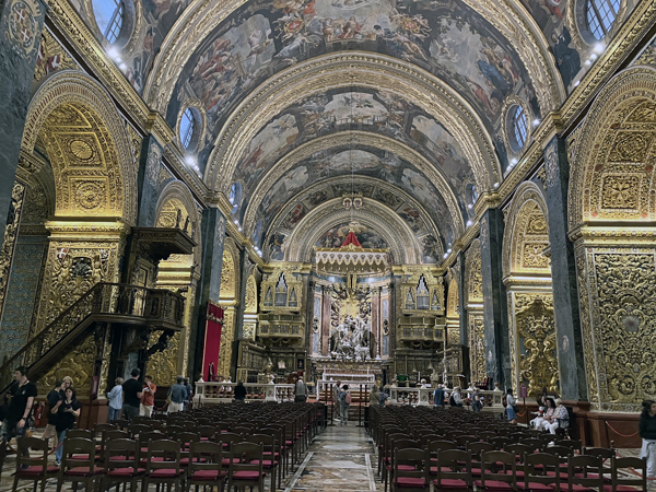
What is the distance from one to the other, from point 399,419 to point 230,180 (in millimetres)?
13591

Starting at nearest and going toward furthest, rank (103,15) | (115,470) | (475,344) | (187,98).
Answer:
(115,470) < (103,15) < (187,98) < (475,344)

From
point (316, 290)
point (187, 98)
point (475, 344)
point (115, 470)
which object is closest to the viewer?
point (115, 470)

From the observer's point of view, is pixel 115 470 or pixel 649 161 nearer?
pixel 115 470

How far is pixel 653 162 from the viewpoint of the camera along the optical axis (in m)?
11.7

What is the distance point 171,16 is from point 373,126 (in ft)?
40.8

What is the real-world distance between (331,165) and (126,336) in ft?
58.9

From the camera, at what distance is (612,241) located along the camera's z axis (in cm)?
1175

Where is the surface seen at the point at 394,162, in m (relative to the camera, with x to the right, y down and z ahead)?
(3.48, -4.40, 26.58)

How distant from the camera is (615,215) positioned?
39.4ft

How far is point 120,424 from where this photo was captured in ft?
23.7

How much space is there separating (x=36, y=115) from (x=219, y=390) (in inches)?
453

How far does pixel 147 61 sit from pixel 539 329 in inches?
562

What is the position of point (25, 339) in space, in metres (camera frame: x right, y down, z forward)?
(-8.09, 2.50, 13.51)

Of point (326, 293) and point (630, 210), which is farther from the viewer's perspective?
point (326, 293)

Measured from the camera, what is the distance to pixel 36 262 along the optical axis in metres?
15.3

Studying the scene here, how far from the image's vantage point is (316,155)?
26391 millimetres

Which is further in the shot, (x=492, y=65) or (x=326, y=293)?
(x=326, y=293)

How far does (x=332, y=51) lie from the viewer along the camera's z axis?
62.8ft

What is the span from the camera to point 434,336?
27922mm

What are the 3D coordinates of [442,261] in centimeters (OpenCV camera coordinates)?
(655, 91, 2895)

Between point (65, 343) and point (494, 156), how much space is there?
14954 millimetres

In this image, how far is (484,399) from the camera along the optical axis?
16656 mm
